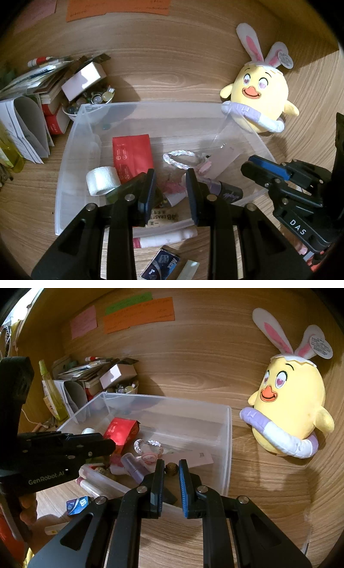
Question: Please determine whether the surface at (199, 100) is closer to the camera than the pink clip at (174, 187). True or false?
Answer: false

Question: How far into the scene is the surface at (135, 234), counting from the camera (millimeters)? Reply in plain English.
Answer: 73 mm or so.

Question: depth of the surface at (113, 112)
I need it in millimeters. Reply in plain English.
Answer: 171 mm, roughly.

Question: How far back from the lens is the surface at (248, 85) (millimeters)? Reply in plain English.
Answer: 246 mm.

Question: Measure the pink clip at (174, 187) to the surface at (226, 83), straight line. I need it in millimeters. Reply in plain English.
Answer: Around 321 mm, point to point.

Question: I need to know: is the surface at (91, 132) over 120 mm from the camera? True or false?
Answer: true

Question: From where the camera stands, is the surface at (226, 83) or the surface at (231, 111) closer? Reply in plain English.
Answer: Going with the surface at (231, 111).

